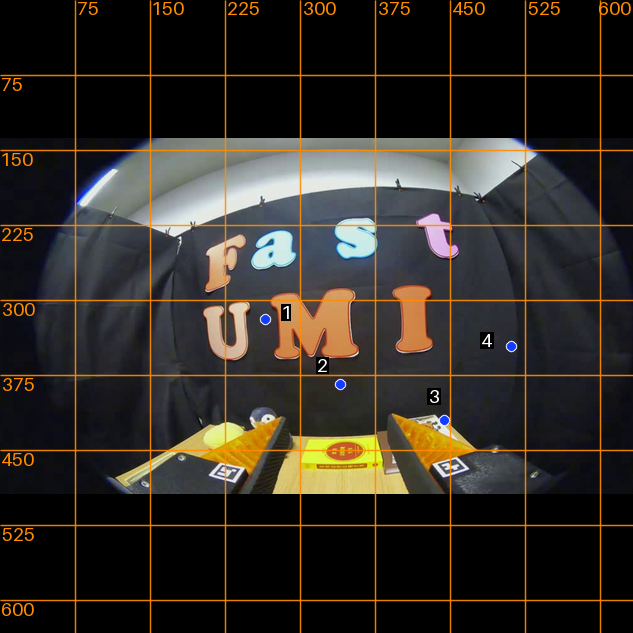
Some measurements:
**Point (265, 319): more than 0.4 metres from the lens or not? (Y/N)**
Y

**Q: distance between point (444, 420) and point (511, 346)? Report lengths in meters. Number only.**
0.513

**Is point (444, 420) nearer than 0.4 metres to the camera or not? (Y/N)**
N

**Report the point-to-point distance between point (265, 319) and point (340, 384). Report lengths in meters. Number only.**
0.470

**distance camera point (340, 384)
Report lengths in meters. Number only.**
0.819

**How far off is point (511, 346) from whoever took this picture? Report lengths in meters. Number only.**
0.627

